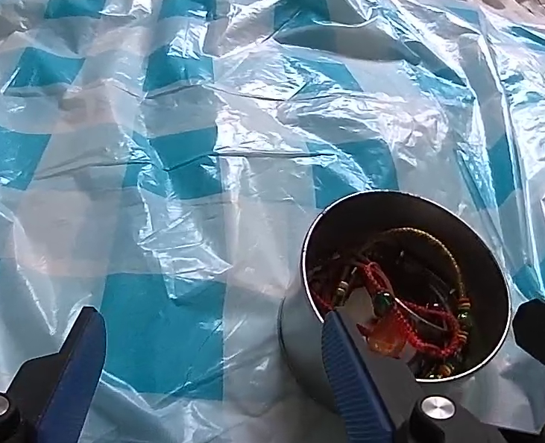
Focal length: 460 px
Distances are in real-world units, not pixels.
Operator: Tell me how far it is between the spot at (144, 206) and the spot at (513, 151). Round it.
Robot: Estimated: 26 cm.
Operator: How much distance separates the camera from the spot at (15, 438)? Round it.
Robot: About 7 cm.
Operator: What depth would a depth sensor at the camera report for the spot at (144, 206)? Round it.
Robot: Around 23 cm.
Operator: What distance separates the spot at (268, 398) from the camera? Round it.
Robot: Estimated at 19 cm.
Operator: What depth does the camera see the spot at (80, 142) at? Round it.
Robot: Roughly 26 cm from the viewpoint.
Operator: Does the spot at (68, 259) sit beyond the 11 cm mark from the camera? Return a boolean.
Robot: True
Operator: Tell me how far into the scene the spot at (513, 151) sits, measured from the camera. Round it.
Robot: 30 cm, roughly.
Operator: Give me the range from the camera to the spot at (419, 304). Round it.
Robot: About 21 cm.
